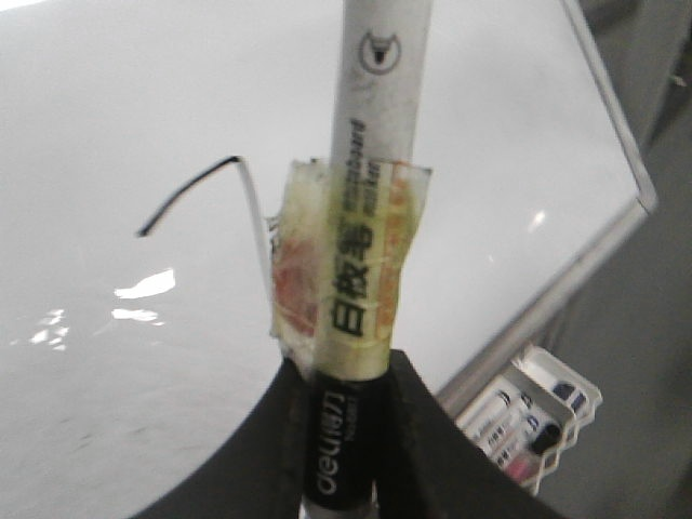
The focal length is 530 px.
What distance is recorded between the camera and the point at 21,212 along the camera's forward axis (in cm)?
20.1

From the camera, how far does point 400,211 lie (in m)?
0.098

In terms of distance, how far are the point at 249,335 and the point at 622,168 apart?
0.354m

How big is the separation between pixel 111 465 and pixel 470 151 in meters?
0.264

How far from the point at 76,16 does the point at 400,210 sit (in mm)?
193

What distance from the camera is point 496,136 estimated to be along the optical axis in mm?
363

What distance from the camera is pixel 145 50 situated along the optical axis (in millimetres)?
236

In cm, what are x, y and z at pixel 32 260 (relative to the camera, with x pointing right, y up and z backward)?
(-11.7, -0.8, -20.1)

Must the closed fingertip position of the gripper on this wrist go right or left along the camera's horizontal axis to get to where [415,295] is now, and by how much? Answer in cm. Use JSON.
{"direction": "right", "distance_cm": 4.0}

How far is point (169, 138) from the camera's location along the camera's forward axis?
9.31 inches

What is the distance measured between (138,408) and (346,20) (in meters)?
0.184

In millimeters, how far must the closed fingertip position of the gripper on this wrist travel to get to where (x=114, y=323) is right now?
135

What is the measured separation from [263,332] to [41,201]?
0.351ft

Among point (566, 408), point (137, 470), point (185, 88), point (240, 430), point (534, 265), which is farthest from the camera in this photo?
point (566, 408)

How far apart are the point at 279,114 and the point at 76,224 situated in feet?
0.360

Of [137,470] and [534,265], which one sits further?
[534,265]

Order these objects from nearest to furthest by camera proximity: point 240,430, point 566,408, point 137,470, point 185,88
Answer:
point 240,430 < point 137,470 < point 185,88 < point 566,408

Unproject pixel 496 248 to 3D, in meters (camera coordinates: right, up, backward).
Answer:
(0.098, -0.007, -0.349)

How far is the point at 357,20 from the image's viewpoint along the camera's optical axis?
8.8cm

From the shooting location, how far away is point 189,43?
0.248m

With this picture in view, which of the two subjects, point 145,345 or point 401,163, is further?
point 145,345

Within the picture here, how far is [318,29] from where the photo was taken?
29.1cm

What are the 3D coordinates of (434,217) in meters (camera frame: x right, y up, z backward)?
(0.053, 0.012, -0.322)

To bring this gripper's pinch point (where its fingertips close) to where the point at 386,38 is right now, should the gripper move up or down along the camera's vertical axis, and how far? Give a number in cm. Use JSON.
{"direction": "up", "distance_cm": 6.5}

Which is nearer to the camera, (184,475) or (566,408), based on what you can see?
(184,475)

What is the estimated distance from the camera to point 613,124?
0.448m

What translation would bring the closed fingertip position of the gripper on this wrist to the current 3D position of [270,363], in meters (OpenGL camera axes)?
(-0.035, -0.026, -0.136)
